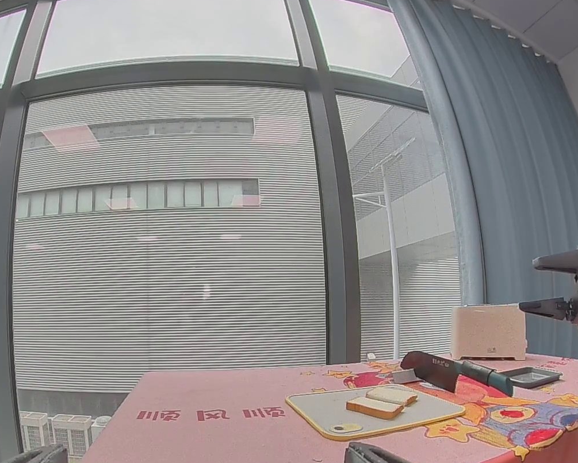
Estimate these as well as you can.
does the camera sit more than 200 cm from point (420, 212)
no
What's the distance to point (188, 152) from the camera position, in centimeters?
123.2
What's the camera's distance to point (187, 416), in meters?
0.380
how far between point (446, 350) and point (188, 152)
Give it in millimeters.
1472
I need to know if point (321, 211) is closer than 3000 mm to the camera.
yes
